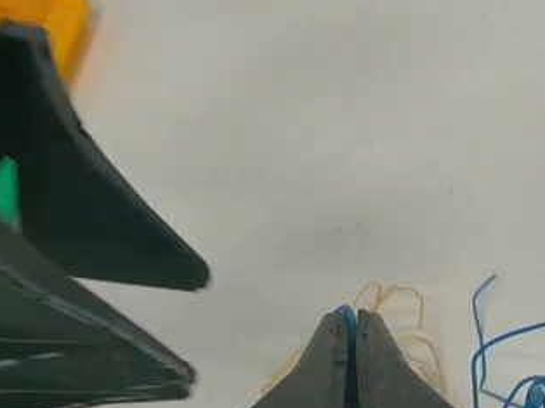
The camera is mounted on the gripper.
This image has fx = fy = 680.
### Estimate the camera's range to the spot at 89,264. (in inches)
About 11.7in.

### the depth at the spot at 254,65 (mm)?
About 598mm.

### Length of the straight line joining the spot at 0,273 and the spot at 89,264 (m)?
About 0.085m.

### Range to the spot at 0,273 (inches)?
About 8.3in.

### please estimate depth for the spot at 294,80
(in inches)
About 22.5in.

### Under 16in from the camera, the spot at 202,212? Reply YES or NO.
NO.

